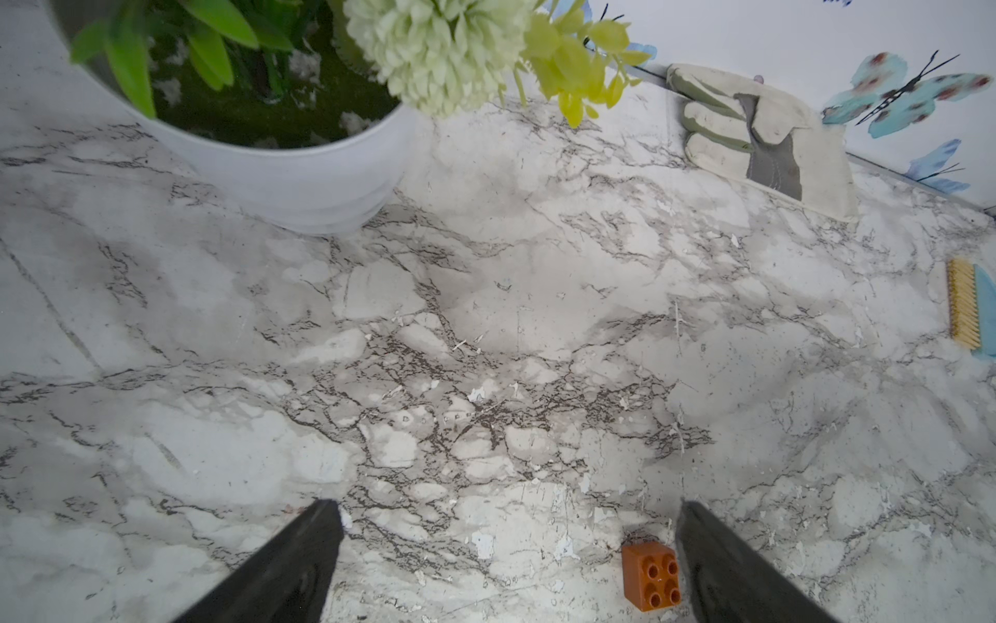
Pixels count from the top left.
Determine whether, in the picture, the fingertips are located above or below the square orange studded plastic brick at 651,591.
Above.
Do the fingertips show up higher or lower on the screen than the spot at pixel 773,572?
Higher.
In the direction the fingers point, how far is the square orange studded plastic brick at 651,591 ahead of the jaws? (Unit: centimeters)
Approx. 6.9 cm.
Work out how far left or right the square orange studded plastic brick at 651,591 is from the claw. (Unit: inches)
Right: 3.9 in.
